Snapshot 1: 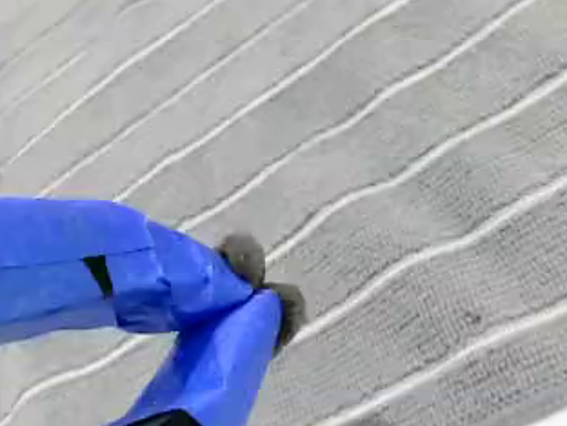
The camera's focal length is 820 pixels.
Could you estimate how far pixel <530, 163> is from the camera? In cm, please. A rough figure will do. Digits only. 17
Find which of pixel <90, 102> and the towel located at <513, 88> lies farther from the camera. pixel <90, 102>
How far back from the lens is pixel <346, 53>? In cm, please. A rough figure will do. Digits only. 21
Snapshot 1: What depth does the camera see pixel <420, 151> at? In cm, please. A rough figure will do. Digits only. 19
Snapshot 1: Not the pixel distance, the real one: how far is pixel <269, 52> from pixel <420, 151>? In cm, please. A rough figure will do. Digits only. 6
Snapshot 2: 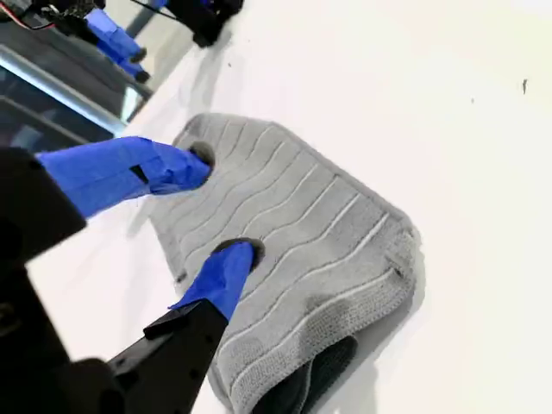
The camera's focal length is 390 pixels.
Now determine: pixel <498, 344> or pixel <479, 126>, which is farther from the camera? pixel <479, 126>
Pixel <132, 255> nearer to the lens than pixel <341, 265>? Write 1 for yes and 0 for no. 0
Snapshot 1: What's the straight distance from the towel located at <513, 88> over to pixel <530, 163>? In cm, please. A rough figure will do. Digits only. 2
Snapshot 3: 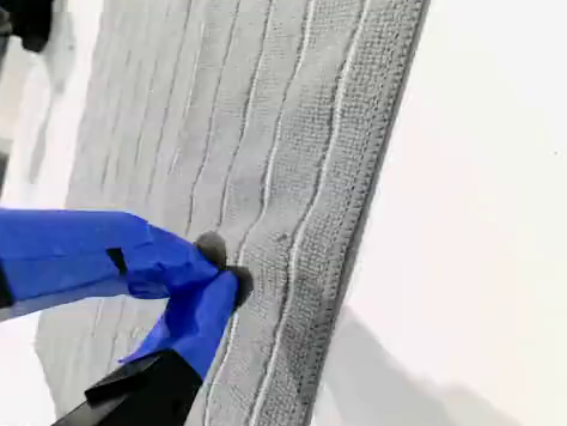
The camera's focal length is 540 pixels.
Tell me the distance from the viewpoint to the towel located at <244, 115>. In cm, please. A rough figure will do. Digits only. 19
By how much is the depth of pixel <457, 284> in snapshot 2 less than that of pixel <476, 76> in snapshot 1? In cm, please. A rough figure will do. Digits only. 3
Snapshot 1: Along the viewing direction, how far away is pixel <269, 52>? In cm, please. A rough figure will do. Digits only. 23
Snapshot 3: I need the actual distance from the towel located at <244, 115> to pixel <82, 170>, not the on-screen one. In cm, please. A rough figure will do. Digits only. 21
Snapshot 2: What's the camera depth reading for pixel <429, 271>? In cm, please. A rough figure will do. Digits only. 16
